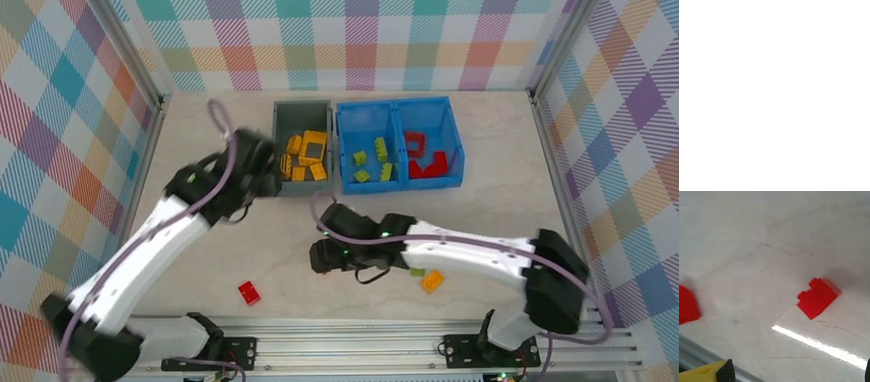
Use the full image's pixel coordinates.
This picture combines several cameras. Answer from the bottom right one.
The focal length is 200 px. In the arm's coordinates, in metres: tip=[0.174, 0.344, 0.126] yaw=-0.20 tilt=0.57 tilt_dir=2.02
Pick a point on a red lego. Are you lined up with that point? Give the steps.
Red lego: at (818, 297)
Spot straight below the gripper: (838, 329)
Error right in the picture ≈ -0.011 m
Error up in the picture ≈ 0.033 m
Picture right, in the arm's axes = (cos(yaw), sin(yaw)) = (cos(-0.20), sin(-0.20)) = (0.980, -0.199)
Picture up, in the arm's axes = (-sin(yaw), cos(yaw)) = (0.199, 0.980)
Move = error right × picture right + error up × picture up = -0.011 × (0.980, -0.199) + 0.033 × (0.199, 0.980) = (-0.004, 0.035) m
Goal = tip + move = (0.174, 0.344) + (-0.004, 0.035) = (0.170, 0.379) m
Length of the move = √((-0.004)² + 0.035²) = 0.035 m
Lined up (within 0.02 m)? 0.035 ≥ 0.02, so no
